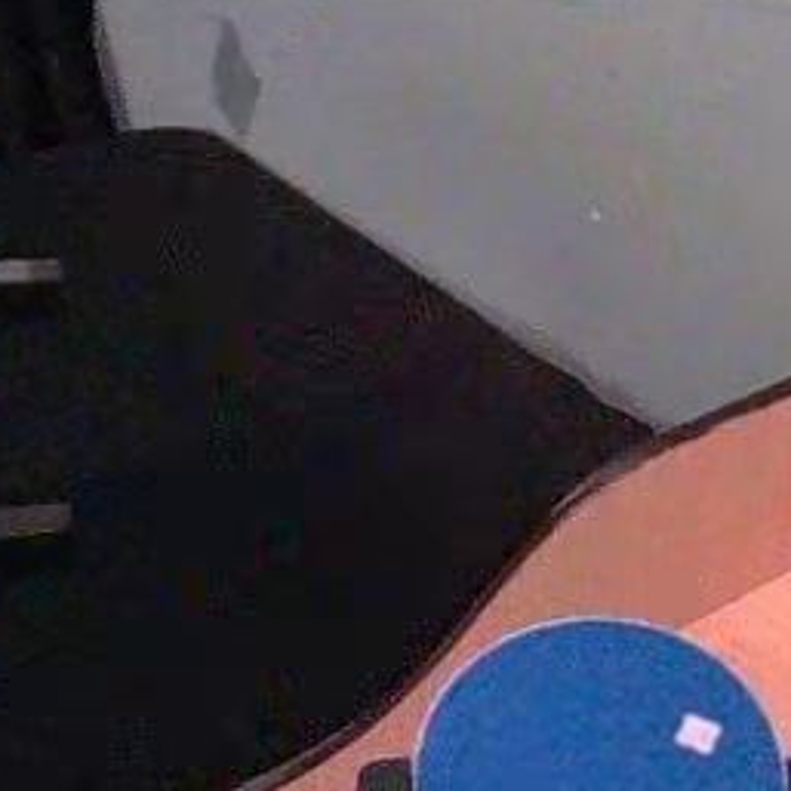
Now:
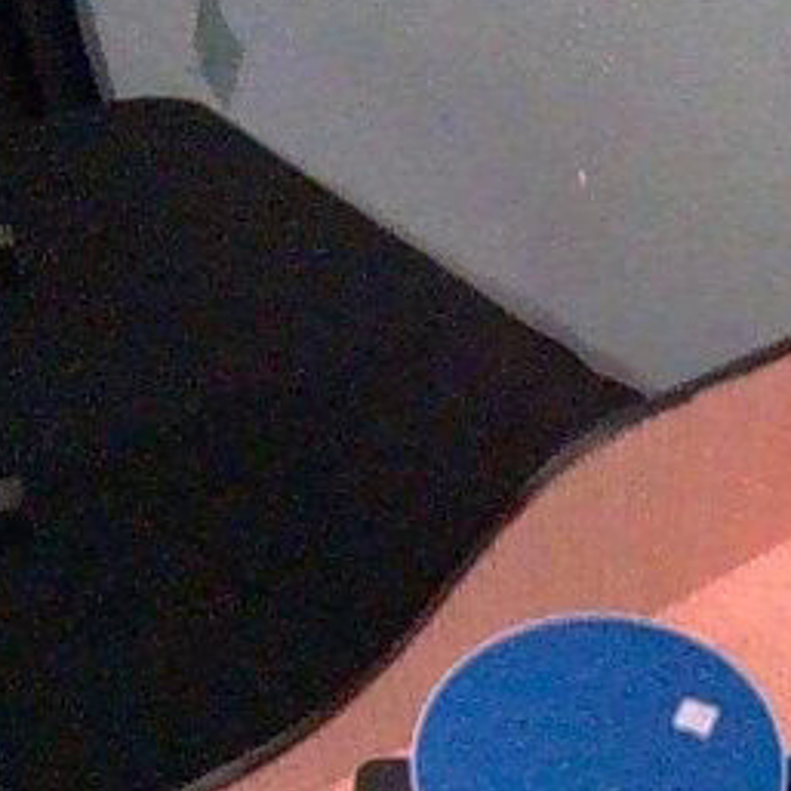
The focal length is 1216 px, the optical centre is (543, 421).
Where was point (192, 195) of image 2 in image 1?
[211, 224]
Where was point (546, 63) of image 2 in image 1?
[563, 104]
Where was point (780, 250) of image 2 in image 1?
[788, 289]
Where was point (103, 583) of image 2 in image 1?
[130, 602]
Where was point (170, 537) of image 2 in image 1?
[195, 558]
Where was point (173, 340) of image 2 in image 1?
[196, 366]
